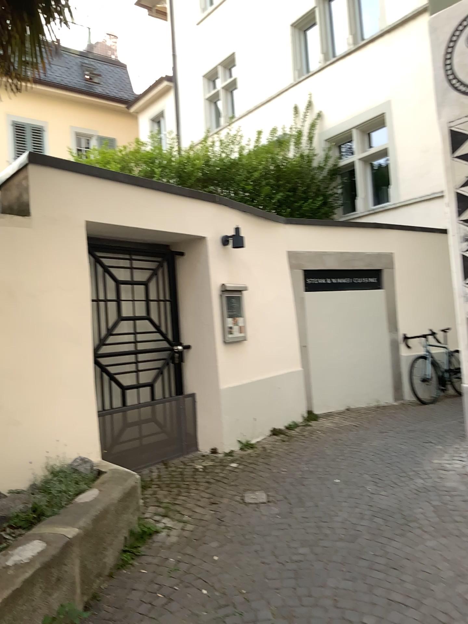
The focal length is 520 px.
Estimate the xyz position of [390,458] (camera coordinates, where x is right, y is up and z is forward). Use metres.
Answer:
(1.38, -1.32, 4.64)

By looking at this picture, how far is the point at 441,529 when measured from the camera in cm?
327

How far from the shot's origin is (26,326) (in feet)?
11.7

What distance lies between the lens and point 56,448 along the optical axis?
3.62 m

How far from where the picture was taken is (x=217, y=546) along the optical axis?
3180 millimetres

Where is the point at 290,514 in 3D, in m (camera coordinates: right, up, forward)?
(0.38, -1.40, 3.59)

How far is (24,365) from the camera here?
352cm

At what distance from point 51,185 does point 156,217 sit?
102cm

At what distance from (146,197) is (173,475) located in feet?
7.81

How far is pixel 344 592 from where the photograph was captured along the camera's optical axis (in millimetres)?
2641

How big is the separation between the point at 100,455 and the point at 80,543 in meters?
1.39

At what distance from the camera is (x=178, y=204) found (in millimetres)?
4820

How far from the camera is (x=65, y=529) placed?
256cm

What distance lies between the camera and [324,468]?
450 cm

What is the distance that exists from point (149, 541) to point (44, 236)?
7.09 feet

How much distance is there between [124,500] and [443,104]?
14.5ft

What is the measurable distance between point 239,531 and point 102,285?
2.39 m

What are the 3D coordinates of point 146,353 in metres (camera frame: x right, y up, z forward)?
(-0.85, -0.41, 5.00)
